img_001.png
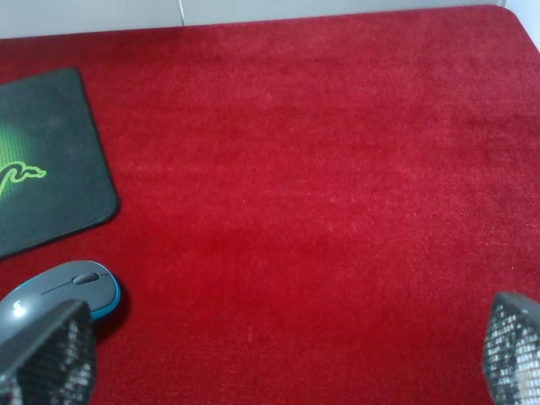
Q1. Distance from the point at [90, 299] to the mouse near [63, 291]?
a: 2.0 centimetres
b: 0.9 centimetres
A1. a

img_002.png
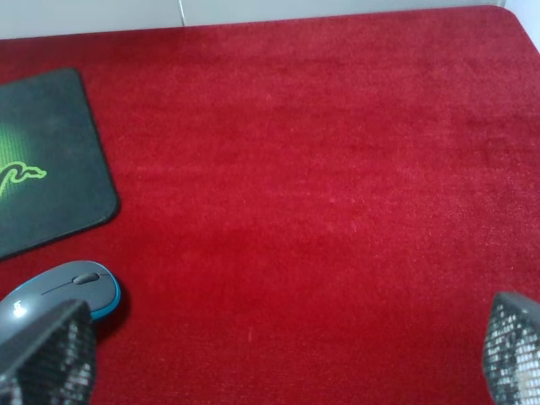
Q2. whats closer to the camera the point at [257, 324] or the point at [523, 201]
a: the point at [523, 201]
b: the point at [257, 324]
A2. b

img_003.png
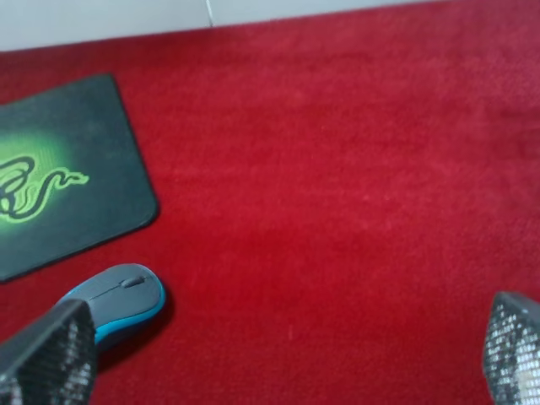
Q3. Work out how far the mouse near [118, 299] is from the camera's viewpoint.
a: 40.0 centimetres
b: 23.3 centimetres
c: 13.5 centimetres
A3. a

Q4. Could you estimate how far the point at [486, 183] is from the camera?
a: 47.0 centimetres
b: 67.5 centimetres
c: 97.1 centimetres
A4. a

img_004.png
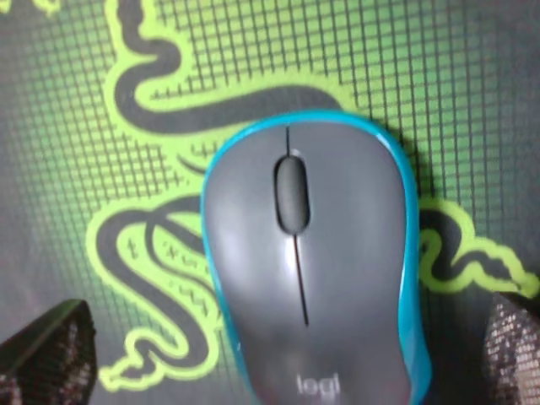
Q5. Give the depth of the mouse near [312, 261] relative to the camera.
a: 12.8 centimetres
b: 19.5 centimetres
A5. a

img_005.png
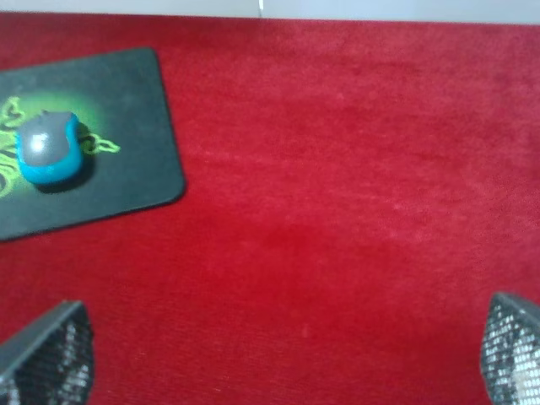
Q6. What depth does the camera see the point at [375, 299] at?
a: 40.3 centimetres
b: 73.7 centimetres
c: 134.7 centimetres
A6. a

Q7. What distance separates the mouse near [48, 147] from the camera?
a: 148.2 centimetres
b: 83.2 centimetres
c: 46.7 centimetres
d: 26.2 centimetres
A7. c

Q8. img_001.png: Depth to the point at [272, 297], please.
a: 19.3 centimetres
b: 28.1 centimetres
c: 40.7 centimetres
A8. c

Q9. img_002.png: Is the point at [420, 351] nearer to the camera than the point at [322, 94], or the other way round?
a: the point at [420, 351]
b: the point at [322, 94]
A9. a

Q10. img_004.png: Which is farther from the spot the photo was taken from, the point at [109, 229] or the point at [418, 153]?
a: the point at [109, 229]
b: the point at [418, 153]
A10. a

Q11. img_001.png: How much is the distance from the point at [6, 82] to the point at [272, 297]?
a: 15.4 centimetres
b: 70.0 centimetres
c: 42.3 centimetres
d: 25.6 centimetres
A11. c

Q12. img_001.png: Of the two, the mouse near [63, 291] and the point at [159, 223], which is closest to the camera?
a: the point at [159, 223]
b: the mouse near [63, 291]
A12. b

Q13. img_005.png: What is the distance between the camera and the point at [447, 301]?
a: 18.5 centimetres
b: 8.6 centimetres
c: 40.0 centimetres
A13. c

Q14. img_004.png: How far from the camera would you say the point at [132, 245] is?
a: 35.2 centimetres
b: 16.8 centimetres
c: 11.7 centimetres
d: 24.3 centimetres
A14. b

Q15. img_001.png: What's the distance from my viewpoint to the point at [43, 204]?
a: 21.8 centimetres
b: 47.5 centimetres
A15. b

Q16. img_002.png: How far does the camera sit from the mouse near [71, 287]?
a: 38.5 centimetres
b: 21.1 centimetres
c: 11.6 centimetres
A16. a

